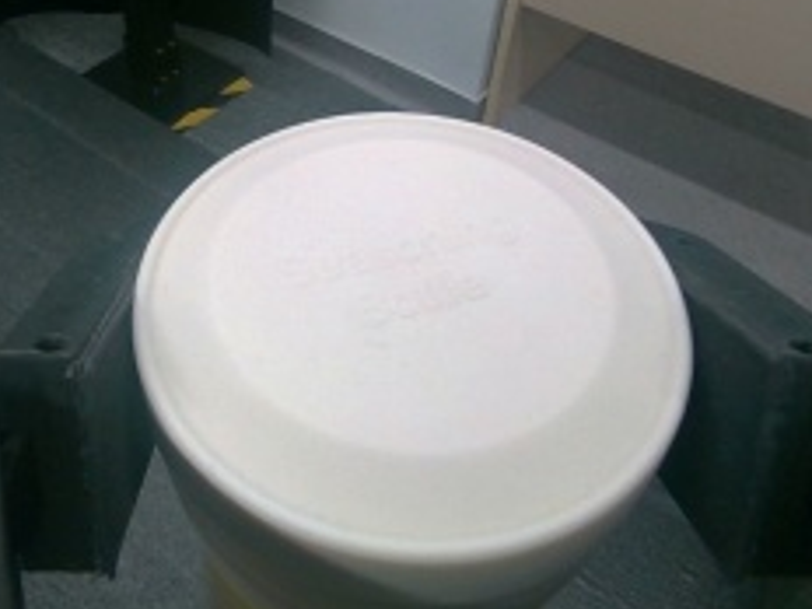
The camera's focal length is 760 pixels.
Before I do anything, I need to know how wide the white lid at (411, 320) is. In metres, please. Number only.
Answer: 0.058
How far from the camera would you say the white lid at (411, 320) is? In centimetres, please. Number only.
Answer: 8.2
